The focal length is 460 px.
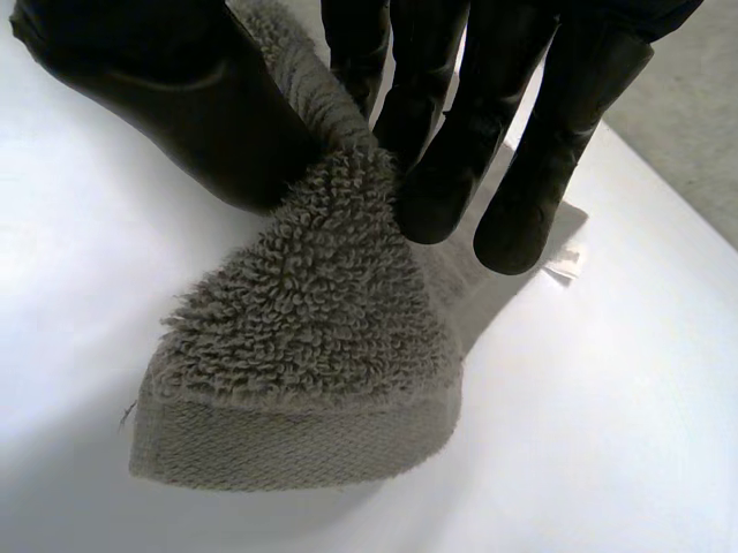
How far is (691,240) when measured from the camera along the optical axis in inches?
19.56

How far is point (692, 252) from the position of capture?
473mm

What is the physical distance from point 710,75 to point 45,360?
0.667 metres

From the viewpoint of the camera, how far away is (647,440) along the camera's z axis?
0.859ft

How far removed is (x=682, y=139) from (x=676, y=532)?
1.608 feet

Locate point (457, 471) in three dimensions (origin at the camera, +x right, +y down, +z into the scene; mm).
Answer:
(39, 85, 193)

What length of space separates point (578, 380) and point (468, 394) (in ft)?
0.281

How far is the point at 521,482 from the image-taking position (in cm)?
20.6

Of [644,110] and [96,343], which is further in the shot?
[644,110]

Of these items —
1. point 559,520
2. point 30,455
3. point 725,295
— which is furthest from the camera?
point 725,295

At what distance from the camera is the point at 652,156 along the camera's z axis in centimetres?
57.5

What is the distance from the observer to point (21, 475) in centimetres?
14.2

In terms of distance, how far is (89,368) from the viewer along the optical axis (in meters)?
0.165

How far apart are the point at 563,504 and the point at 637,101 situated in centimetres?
53.9

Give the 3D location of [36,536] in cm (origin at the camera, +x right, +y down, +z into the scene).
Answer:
(-9.8, 7.9, 13.5)

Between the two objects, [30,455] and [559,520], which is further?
[559,520]

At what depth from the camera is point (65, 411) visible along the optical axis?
15.5 cm

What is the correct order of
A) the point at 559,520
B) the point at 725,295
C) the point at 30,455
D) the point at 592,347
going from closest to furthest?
the point at 30,455, the point at 559,520, the point at 592,347, the point at 725,295

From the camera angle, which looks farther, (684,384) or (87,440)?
(684,384)

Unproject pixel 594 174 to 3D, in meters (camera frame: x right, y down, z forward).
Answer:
(0.242, -0.103, 0.476)

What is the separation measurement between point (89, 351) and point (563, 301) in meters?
0.271

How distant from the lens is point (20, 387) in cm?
15.3

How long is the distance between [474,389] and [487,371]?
0.051 feet
